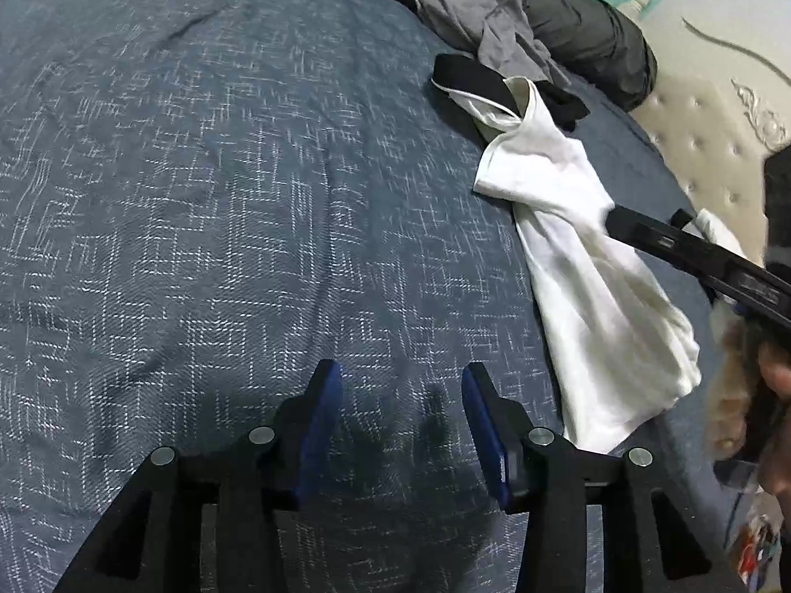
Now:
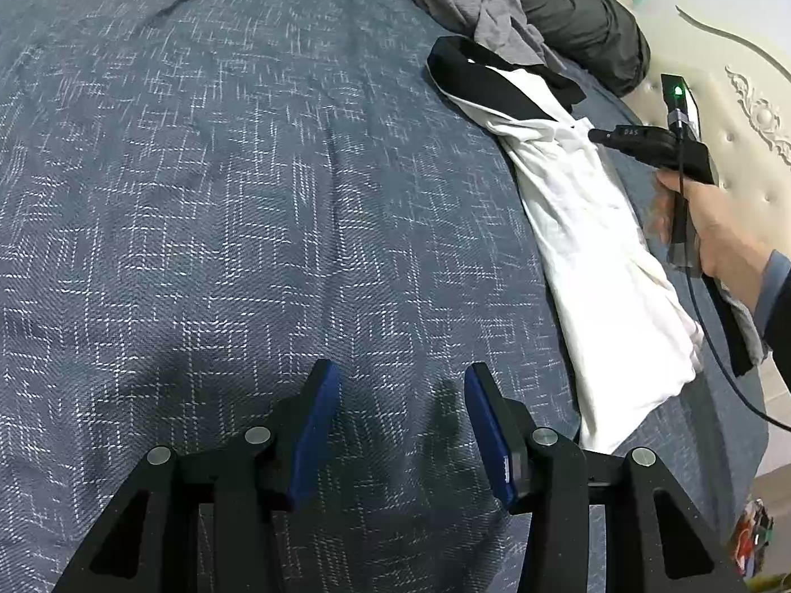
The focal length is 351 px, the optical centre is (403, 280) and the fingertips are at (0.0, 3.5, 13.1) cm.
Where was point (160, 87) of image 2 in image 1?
[172, 108]
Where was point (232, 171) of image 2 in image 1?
[237, 189]
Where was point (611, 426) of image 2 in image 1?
[596, 436]
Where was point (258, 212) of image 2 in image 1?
[259, 225]
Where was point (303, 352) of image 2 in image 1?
[297, 351]
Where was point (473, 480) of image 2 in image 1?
[451, 479]
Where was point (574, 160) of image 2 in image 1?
[568, 177]
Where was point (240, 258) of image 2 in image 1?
[241, 266]
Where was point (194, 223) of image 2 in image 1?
[201, 234]
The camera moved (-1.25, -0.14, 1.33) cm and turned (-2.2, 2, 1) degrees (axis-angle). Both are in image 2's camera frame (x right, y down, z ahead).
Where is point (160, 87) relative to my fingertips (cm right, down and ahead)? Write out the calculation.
Same point in image 1: (172, 108)
Lens distortion: too large to triangulate
Depth ≈ 12.2 cm
Right of the camera ≈ -12.1 cm
Down from the camera ≈ -9.6 cm
From the fingertips = (right, down, depth) - fingertips = (-12.1, -9.6, 12.2) - (0.0, 3.5, 13.1) = (-12.1, -13.1, -0.9) cm
Between the fingers? no
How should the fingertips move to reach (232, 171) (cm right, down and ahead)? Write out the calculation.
Same point in image 1: (237, 189)
Lens distortion: significant, but it mostly cancels in the depth
Without the rotation = (237, 189) rotated by (2.2, -2, -1) degrees = (218, 176)
Parallax in x = 218 - 232 = -14 px
Pixels from centre = 218 - 403 = -185 px
Depth = (focal length · move right - pixels from centre · move ahead) / parallax = (351 · (-1.25) - (-185) · 1.33) / (-14) = (-438.75 - (-246.05)) / (-14) = -192.7 / (-14) = 13.8 cm
Right of the camera ≈ -7.6 cm
Down from the camera ≈ -4.9 cm
From the fingertips = (right, down, depth) - fingertips = (-7.6, -4.9, 13.8) - (0.0, 3.5, 13.1) = (-7.6, -8.4, 0.7) cm
Between the fingers? no
